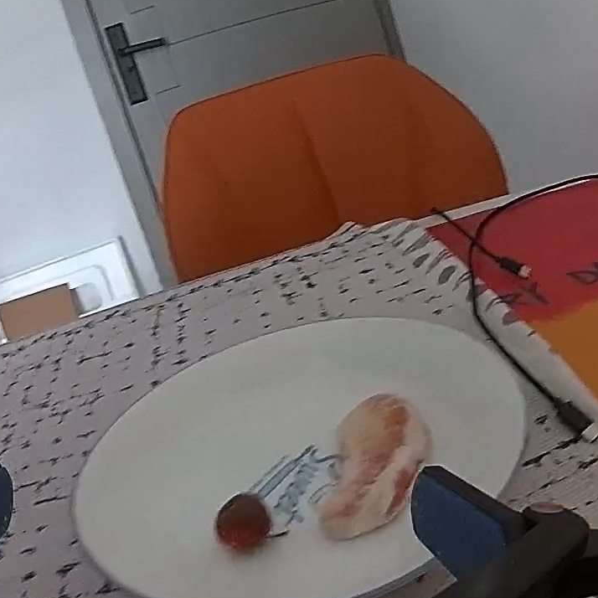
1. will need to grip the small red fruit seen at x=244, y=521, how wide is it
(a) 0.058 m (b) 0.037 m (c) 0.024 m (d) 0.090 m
(c)
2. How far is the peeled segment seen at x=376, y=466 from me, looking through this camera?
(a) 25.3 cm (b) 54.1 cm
(a)
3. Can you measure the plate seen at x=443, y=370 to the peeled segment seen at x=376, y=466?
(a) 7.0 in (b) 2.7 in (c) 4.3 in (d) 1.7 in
(b)
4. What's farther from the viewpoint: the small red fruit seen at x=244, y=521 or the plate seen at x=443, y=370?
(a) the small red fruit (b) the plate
(b)
